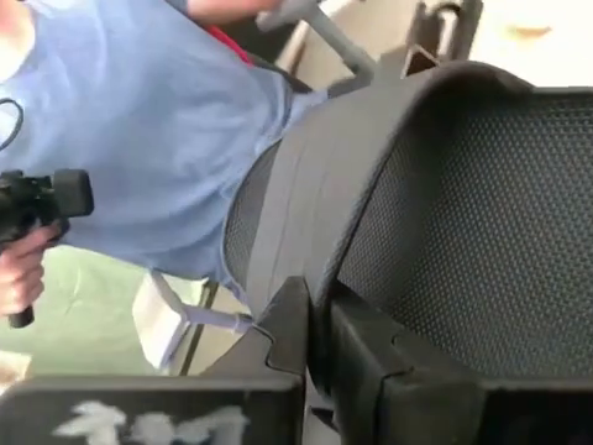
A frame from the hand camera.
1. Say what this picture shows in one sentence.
A close, tilted view of black mesh office-style chairs, with a person in a blue top beside them holding a black device.
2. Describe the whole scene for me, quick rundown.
The view is turned sideways and a bit blurry, with dark mesh seating filling the right side and the gripper's black jaws along the bottom. On the left, someone in a blue short-sleeved top is holding a black handheld device. Behind them is a pale green area and a white object near the chair.
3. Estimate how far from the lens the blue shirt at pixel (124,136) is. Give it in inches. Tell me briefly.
Looks like 23.1 in.
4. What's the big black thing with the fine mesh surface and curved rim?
a mesh chair
